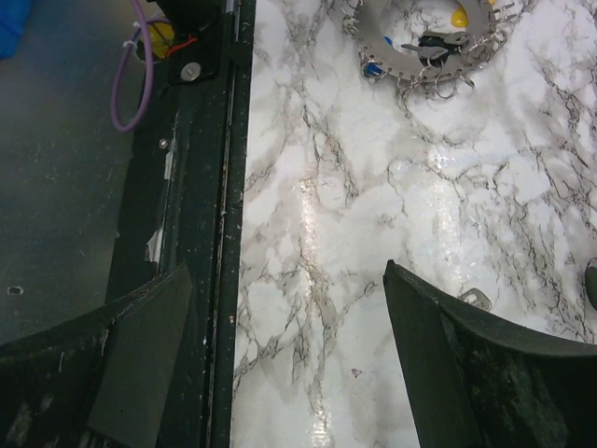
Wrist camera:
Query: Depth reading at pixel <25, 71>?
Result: 58.2 centimeters.
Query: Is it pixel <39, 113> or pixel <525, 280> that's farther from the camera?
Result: Pixel <39, 113>.
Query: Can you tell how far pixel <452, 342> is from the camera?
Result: 8.5 centimeters.
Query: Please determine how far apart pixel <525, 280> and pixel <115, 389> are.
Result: 28.8 centimeters.
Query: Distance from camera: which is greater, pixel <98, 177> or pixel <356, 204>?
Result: Pixel <98, 177>.
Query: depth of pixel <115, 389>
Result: 9.0 centimeters.
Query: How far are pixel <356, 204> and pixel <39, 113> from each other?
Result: 49.9 centimeters.
